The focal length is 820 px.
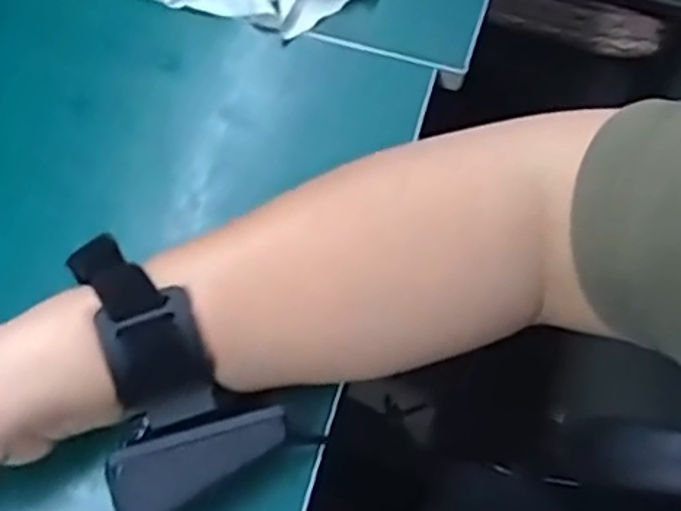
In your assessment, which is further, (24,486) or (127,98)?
(127,98)

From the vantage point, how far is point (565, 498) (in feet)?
1.65

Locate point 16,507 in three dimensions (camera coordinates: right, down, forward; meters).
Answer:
(-0.132, 0.103, 0.326)

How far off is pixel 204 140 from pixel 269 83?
0.05m

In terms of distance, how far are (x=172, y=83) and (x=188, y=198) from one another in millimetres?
64

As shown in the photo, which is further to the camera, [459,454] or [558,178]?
[459,454]

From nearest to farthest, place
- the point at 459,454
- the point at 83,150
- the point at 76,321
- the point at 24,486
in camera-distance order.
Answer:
the point at 76,321
the point at 24,486
the point at 83,150
the point at 459,454

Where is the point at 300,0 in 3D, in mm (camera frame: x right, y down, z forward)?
(-22, -136, 428)

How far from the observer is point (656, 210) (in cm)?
30.2

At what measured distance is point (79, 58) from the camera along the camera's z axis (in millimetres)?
403

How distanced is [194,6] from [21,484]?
25.2 cm

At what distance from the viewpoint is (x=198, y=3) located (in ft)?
1.39

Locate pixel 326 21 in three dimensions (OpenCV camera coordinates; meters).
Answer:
(-0.008, -0.124, 0.428)

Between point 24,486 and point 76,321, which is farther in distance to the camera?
point 24,486

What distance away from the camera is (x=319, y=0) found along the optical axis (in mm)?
430

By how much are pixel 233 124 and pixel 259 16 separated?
0.06m

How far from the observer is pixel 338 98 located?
0.42 metres

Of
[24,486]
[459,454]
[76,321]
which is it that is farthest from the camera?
[459,454]

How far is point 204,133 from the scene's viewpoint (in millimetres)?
397

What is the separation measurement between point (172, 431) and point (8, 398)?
0.203 feet

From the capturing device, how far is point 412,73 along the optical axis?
42.3 cm

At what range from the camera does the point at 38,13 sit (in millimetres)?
410

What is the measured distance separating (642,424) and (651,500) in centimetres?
4.7
